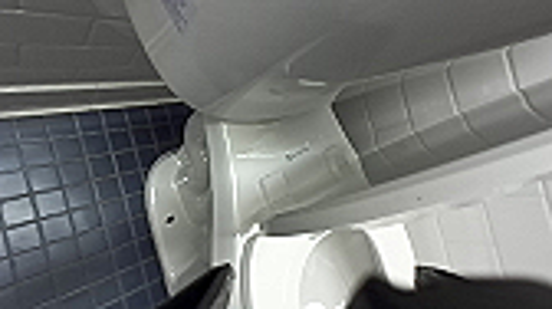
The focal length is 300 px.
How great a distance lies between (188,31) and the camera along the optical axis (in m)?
0.26

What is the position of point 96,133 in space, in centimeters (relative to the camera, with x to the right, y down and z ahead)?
(-39.4, -6.6, 66.1)

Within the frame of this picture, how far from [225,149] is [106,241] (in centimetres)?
42.5

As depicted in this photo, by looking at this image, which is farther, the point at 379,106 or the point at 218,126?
the point at 379,106

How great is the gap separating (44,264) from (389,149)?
2.345 ft

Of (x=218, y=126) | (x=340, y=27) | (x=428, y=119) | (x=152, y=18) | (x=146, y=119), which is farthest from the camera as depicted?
(x=146, y=119)

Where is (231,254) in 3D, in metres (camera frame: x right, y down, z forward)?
(-0.050, 0.115, 0.367)

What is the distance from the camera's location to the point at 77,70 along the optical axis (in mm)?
543

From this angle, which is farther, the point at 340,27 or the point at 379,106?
the point at 379,106

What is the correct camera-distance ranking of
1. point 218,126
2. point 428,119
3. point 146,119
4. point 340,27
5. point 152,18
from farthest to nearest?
1. point 146,119
2. point 428,119
3. point 218,126
4. point 152,18
5. point 340,27

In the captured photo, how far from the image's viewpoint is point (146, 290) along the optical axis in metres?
0.66

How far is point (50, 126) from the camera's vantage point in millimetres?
610

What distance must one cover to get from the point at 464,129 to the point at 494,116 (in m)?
0.04

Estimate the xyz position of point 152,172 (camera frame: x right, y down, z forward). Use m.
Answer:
(-0.279, 0.024, 0.689)

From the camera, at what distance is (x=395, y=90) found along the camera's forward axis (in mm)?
574

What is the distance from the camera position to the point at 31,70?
1.628 feet

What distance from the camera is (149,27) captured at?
29.7 cm

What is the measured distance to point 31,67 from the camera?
1.599ft

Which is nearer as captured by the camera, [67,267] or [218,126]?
[218,126]

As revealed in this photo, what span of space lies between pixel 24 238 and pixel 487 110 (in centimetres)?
85.5

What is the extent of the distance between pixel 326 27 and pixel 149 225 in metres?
0.63

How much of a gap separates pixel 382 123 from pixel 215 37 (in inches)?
17.62

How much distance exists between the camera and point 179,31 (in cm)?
27.0
